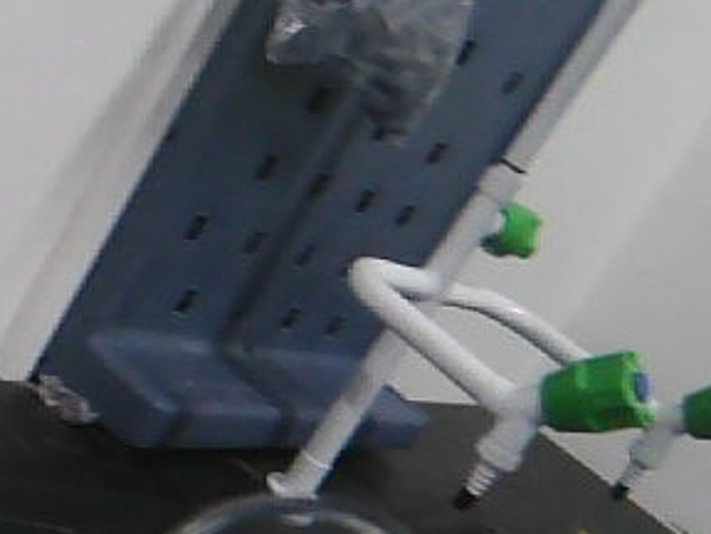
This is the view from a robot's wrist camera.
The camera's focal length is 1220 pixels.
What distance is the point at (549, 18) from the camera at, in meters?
1.000 m
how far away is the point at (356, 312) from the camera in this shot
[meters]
1.041 m
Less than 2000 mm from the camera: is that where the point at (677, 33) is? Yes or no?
Yes
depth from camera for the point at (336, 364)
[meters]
1.041 m
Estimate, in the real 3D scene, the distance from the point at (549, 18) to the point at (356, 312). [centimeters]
28.9 cm
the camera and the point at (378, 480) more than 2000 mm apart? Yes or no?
No
